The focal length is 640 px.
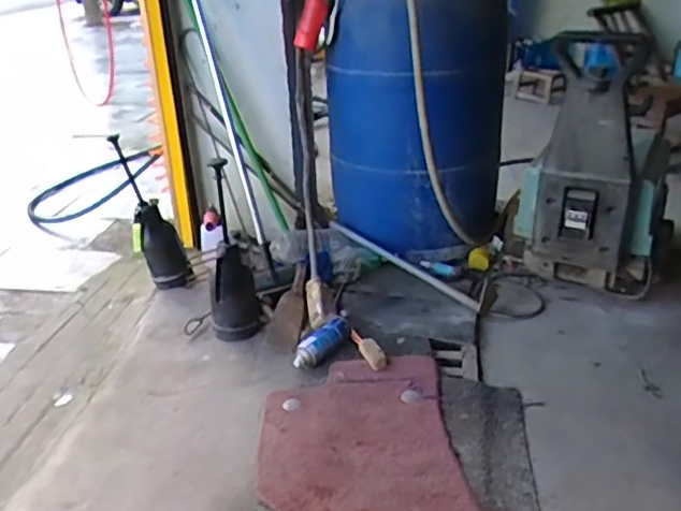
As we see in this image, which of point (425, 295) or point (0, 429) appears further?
point (425, 295)

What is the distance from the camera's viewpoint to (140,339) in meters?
1.812

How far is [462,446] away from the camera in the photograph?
138.4cm

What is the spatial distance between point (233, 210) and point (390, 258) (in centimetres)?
54.5

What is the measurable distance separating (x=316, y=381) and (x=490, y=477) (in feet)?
1.652

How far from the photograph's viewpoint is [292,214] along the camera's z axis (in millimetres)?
2251

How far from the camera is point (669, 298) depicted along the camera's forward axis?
1.790 metres

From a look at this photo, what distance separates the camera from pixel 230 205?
2.124m

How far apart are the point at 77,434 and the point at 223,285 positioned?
510mm

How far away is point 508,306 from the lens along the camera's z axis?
192.5cm

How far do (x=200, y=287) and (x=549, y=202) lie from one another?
1.104 metres

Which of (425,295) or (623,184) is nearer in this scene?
(623,184)

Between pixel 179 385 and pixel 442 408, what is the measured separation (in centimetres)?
66.4

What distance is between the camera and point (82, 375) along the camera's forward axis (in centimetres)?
170.0

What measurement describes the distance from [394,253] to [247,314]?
60.9 centimetres

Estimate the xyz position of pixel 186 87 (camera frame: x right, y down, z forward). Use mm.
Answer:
(-492, -536, 2058)

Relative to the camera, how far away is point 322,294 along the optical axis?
1.814m

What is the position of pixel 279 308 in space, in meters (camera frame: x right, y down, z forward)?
(-0.182, 0.159, 1.929)

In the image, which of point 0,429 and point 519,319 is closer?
point 0,429

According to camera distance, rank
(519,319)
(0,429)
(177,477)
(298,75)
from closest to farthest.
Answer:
(177,477), (0,429), (519,319), (298,75)

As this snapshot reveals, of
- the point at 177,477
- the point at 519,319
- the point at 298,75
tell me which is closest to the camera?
the point at 177,477

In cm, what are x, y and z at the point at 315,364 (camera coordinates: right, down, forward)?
(-6.5, 28.1, 166.3)

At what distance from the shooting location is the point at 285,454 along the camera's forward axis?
140.0cm
